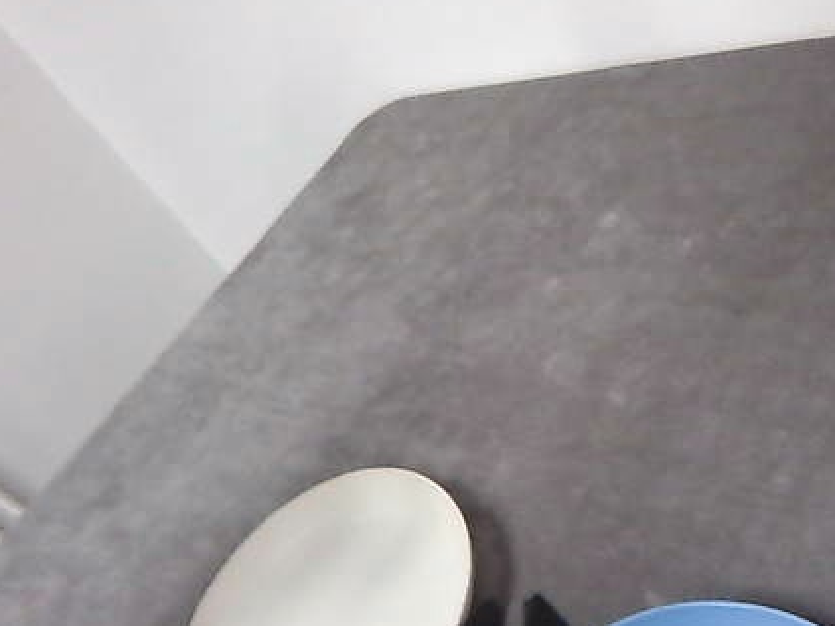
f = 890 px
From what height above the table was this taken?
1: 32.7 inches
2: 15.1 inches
2: 15.1 inches
